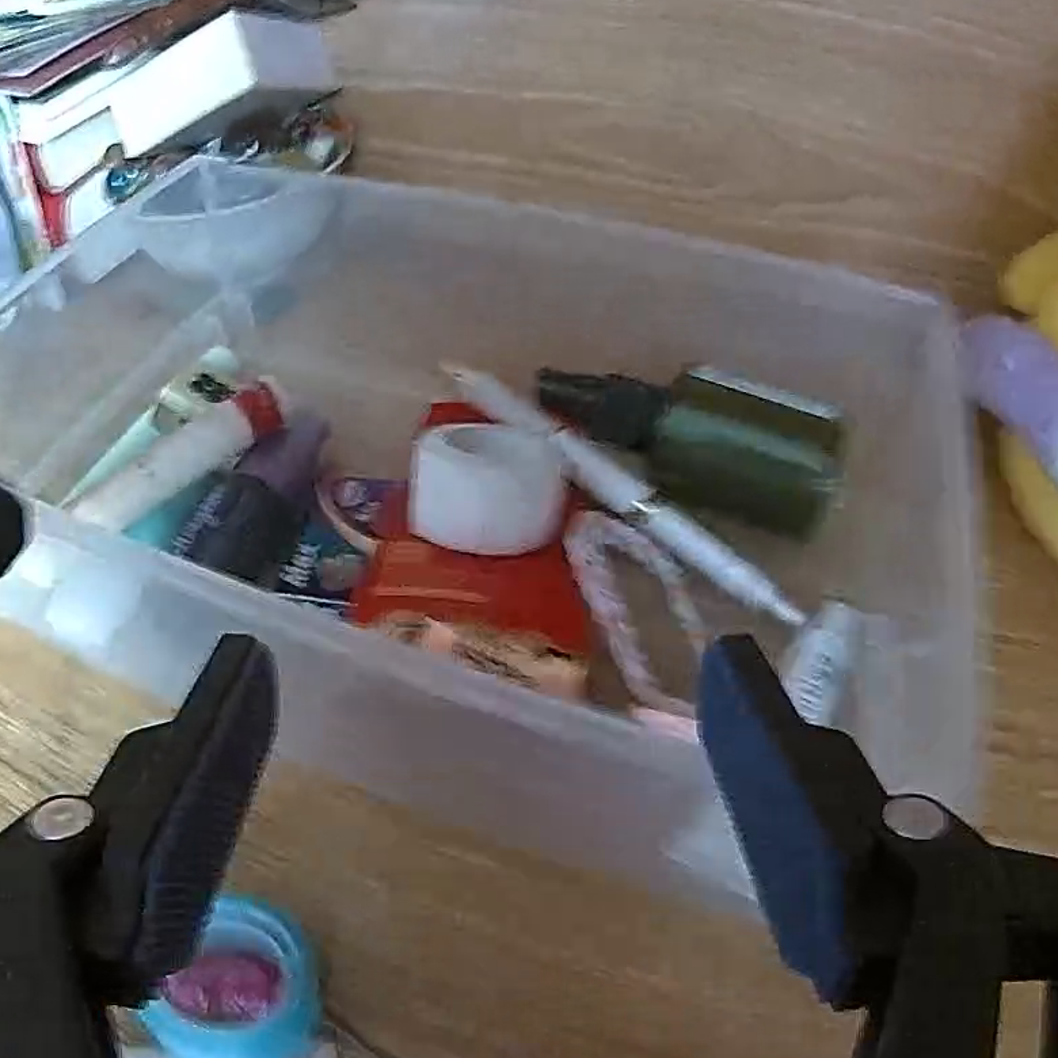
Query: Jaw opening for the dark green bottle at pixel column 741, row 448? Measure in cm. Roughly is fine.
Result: 4 cm
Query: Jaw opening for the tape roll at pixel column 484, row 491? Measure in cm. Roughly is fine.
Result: 4 cm
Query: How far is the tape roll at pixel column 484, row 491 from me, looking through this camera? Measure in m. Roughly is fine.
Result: 0.21 m
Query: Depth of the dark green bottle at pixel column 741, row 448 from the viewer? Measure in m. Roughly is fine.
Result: 0.22 m
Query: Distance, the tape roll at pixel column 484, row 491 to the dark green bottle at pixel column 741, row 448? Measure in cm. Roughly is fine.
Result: 7 cm
